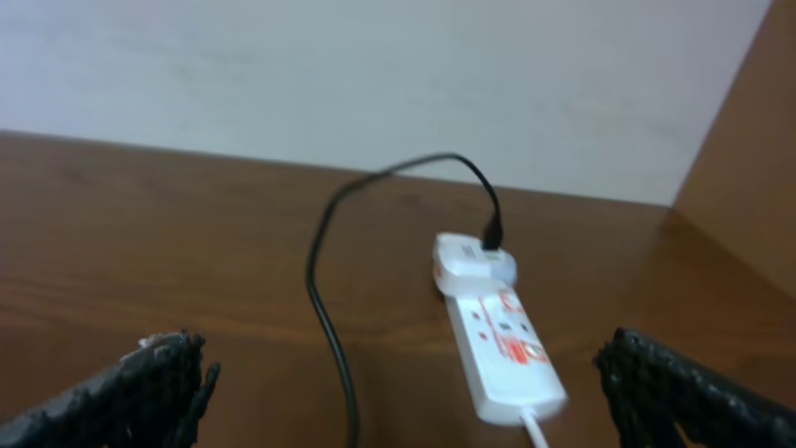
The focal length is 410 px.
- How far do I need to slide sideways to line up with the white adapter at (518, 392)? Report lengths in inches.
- right: 3.3 in
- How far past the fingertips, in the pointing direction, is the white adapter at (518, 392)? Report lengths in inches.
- roughly 5.1 in
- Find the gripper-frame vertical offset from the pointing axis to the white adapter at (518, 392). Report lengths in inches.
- down: 5.8 in
